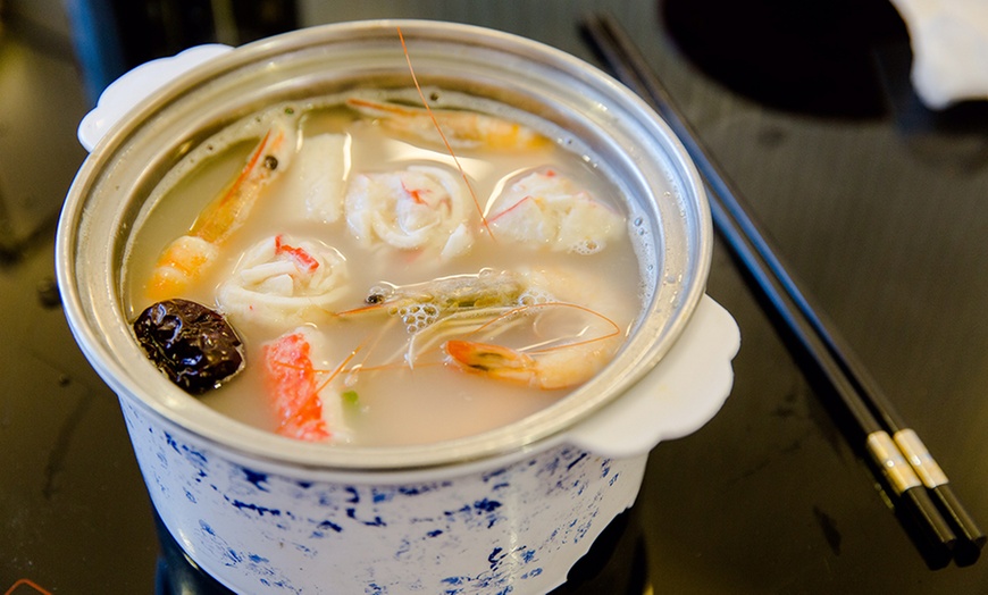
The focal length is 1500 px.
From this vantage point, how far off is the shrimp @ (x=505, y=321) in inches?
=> 16.9 in.
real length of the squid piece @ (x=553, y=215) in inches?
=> 1.6 in.
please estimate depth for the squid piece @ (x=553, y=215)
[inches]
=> 17.7 in.
